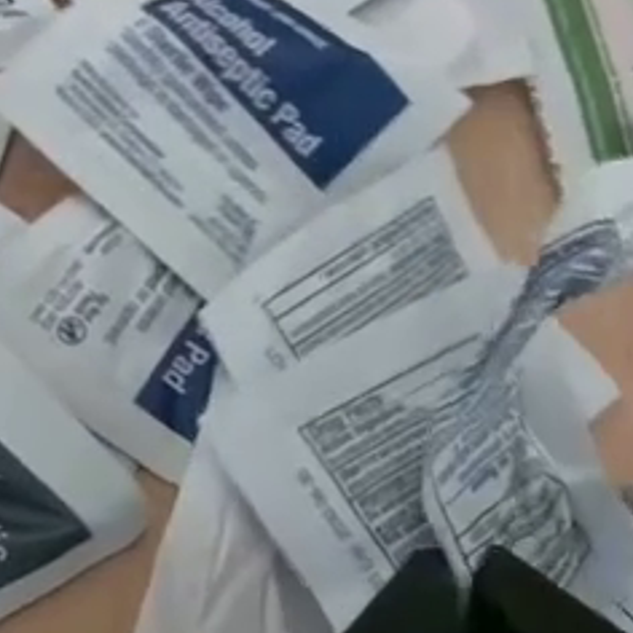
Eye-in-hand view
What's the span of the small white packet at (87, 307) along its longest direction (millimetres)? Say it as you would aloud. thirty-five millimetres
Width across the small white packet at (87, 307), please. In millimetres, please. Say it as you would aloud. twenty-four millimetres
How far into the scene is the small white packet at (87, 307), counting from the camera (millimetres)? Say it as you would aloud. one hundred twenty-one millimetres
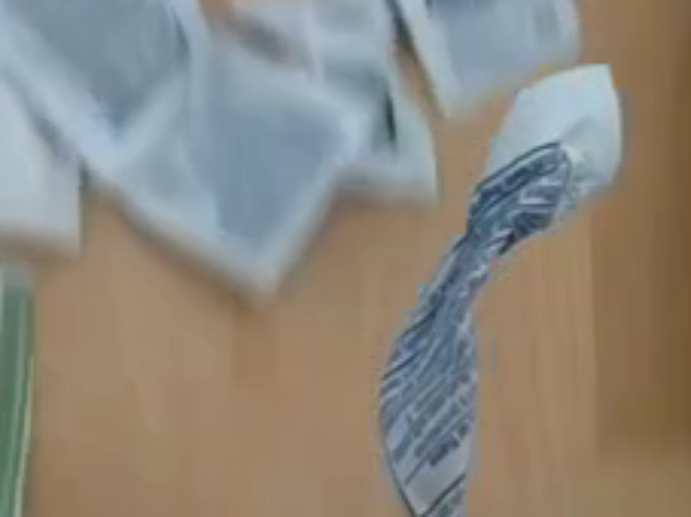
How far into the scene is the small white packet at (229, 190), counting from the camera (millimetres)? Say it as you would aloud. two hundred twenty-two millimetres
